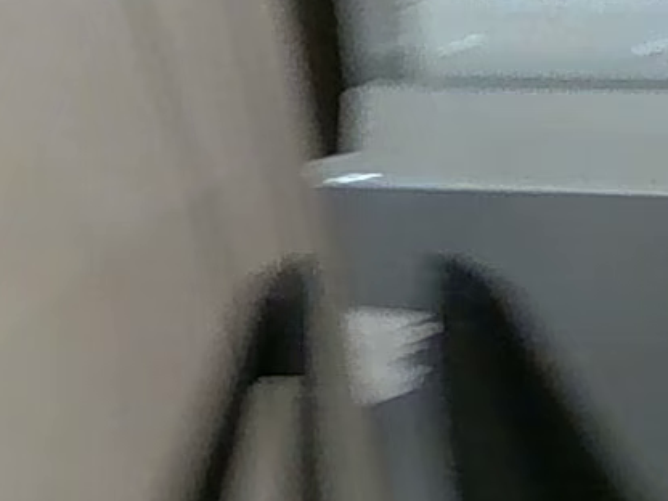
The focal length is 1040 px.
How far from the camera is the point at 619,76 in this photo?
0.44 meters

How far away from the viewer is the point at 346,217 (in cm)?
43.4

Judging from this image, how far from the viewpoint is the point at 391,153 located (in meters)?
0.43

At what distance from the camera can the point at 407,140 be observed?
43.5 centimetres

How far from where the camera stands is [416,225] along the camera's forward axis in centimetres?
43.2

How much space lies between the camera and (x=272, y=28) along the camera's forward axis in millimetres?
482

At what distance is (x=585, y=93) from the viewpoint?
44.2 cm

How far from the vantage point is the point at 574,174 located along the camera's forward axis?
416mm

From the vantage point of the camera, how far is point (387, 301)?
1.540 feet
